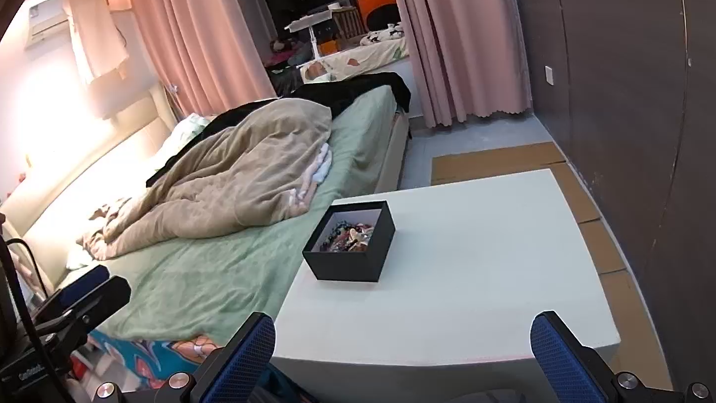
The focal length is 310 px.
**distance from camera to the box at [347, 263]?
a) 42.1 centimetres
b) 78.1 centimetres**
a

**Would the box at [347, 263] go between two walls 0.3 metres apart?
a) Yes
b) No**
a

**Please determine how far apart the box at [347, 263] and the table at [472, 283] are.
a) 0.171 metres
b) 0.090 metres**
a

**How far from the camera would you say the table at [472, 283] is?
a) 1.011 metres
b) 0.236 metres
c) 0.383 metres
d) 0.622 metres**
c

